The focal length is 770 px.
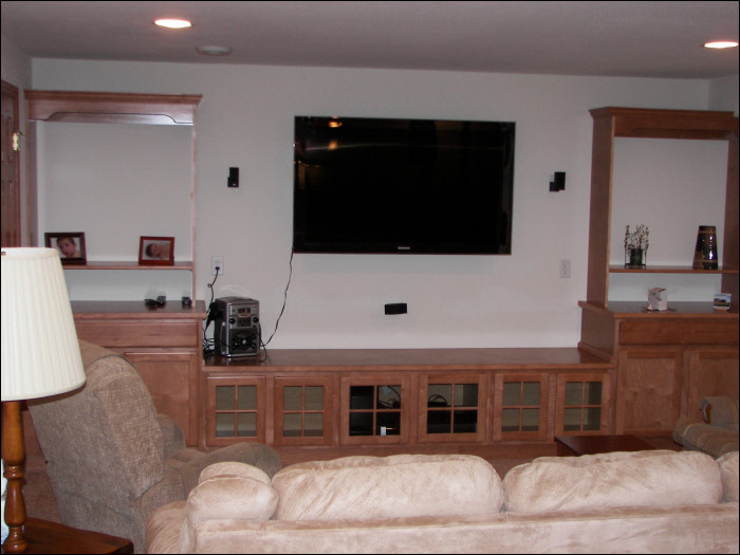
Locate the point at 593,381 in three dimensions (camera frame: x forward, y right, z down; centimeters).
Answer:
(462, 135, 62)

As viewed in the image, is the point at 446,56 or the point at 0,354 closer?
the point at 0,354

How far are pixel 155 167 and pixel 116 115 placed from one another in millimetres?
385

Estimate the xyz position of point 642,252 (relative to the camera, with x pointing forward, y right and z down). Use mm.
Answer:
(4879, 1732, -161)

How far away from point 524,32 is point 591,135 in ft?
5.44

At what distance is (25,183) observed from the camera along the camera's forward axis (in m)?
4.27

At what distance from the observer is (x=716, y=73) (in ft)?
15.4

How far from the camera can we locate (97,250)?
4656 mm

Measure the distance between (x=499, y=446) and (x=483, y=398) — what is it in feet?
1.05

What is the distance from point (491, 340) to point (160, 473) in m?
2.89

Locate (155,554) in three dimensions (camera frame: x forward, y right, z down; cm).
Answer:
(200, -56, 72)

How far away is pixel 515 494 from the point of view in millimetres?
1979

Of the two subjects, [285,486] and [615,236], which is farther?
[615,236]

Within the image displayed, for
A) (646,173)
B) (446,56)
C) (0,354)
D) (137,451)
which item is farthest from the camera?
(646,173)

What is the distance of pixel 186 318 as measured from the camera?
427cm

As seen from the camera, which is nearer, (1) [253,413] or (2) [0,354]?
(2) [0,354]

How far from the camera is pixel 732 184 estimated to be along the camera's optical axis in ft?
16.3

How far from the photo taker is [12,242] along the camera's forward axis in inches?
158

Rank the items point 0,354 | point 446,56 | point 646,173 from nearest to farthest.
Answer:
point 0,354, point 446,56, point 646,173

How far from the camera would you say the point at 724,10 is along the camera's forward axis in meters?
2.99

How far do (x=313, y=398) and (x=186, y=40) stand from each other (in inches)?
82.8

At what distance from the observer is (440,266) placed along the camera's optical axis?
496cm

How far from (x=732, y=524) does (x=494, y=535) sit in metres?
0.62
